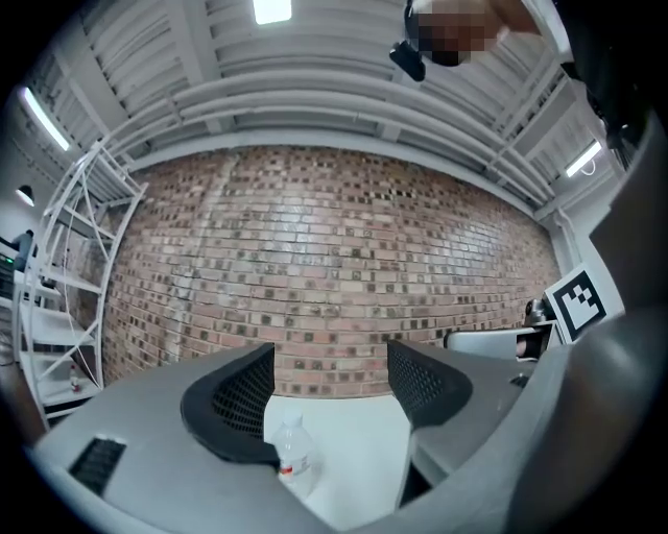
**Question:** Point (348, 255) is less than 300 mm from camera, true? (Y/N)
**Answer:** N

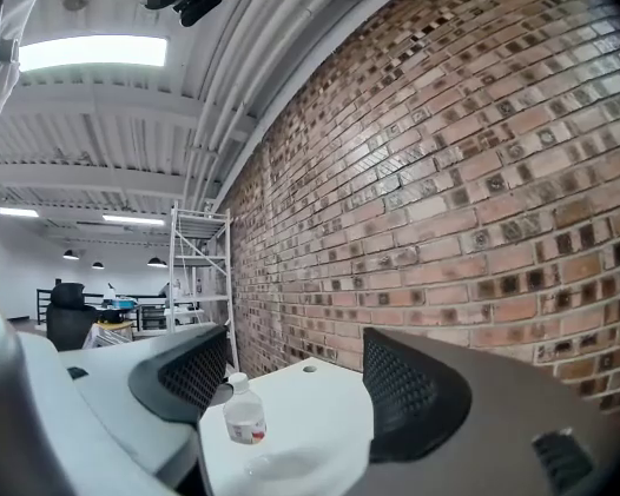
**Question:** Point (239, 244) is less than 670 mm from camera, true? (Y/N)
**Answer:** N

